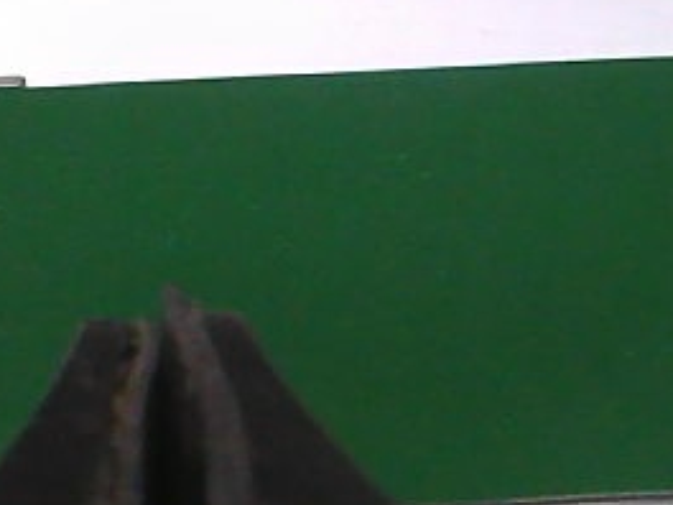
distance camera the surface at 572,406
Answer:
around 32.8 cm
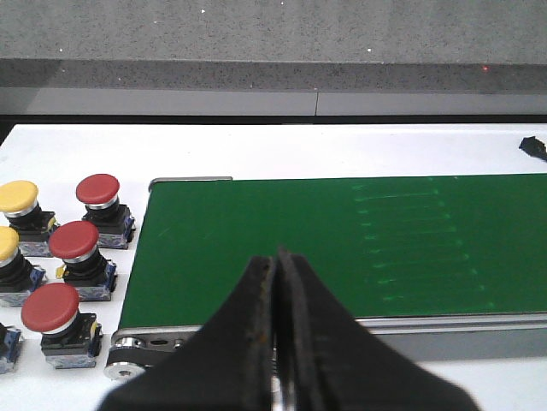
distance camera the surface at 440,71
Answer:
around 53.2 cm
